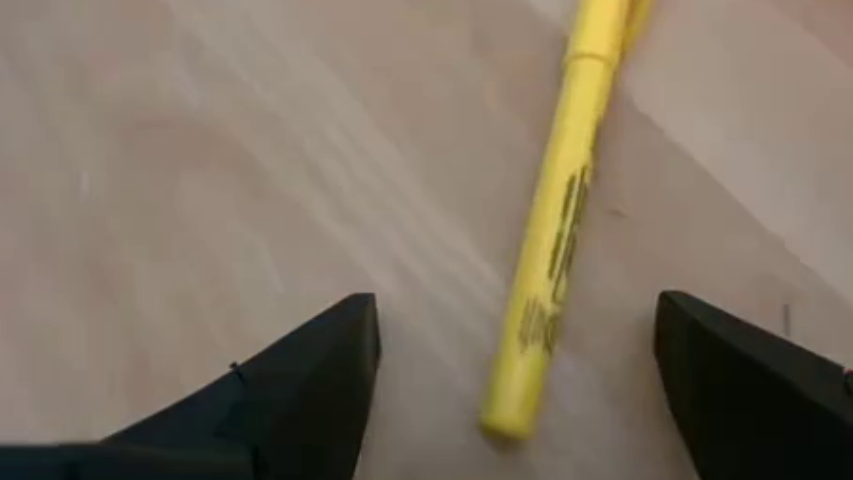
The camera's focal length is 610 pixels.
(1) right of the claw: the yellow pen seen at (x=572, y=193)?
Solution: Yes.
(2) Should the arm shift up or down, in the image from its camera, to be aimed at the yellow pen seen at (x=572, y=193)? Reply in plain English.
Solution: In the camera picture, the vertical way to aim at the yellow pen seen at (x=572, y=193) is up.
